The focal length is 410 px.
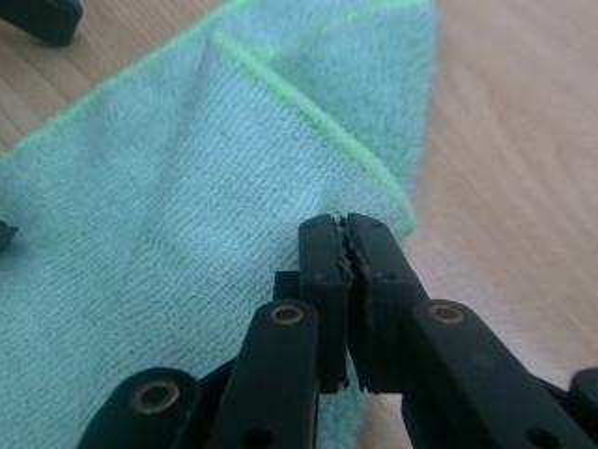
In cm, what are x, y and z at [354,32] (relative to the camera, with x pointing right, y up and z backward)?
(1.9, 6.6, -13.9)

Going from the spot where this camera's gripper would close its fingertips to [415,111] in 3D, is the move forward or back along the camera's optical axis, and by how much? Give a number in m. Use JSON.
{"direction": "forward", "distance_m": 0.022}

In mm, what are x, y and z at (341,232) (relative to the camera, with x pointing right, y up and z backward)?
(10, -2, -99)

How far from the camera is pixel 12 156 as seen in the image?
0.140 meters

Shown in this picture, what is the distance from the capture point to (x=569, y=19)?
0.502 feet

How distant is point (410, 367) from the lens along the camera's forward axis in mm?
69

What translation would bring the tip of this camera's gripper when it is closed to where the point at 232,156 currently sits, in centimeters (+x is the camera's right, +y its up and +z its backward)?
(-2.9, 2.8, -0.5)

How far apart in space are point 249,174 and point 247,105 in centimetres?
2.6

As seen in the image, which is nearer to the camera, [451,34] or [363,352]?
[363,352]

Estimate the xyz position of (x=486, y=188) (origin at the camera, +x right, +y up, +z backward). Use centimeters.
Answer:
(6.0, 1.2, -13.0)

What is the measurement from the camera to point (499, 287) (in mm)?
118

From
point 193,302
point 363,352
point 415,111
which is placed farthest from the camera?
point 415,111

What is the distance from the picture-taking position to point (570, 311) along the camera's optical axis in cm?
11.5

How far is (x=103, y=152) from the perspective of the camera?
13.9 centimetres

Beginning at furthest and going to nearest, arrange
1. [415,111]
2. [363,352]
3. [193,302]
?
[415,111]
[193,302]
[363,352]

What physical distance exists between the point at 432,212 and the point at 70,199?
11.7 centimetres

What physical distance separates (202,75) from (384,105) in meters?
0.062

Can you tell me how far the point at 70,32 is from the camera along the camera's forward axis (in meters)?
0.151

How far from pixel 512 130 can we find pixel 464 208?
0.116 ft

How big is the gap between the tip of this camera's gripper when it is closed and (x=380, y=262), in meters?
0.033

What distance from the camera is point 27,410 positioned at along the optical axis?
0.311 feet

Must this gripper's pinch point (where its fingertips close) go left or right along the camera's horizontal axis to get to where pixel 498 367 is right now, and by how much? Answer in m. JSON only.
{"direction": "right", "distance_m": 0.018}

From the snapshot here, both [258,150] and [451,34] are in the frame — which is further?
[451,34]

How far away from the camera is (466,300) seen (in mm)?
117

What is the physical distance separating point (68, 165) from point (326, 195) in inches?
3.55

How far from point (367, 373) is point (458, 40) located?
132 mm

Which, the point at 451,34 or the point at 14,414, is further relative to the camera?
the point at 451,34
